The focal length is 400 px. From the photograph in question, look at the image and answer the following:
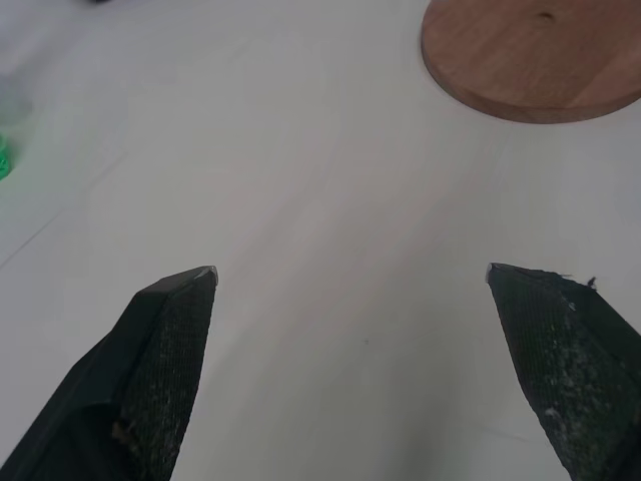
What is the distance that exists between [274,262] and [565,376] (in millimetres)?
141

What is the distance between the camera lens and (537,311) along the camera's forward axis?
8.0 centimetres

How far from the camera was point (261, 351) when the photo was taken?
0.164 meters

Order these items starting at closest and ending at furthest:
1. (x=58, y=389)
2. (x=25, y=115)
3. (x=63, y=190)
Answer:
1. (x=58, y=389)
2. (x=63, y=190)
3. (x=25, y=115)

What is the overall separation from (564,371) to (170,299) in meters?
0.074

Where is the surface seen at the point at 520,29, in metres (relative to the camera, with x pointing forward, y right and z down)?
(0.222, 0.114, -0.121)

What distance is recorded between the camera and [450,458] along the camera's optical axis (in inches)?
4.34

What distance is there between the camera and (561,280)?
0.257 ft

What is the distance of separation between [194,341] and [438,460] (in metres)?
0.079

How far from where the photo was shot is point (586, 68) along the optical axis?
204 millimetres

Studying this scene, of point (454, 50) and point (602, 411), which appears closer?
point (602, 411)

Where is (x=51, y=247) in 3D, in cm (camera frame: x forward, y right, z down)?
(22.8, -15.7, 0.3)

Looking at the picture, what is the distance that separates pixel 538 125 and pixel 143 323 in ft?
0.700

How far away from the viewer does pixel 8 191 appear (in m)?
0.255

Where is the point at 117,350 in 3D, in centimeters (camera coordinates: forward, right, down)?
(6.3, -3.3, 1.7)

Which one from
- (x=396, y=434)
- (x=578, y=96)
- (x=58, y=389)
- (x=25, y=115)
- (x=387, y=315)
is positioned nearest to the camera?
(x=58, y=389)

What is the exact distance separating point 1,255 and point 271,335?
184mm

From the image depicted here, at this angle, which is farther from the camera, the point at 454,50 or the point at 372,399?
the point at 454,50

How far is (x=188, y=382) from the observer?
82 millimetres

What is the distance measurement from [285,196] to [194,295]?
0.130 meters

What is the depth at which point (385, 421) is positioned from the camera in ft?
0.431

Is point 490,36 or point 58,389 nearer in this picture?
point 58,389

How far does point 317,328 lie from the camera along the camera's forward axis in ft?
0.561
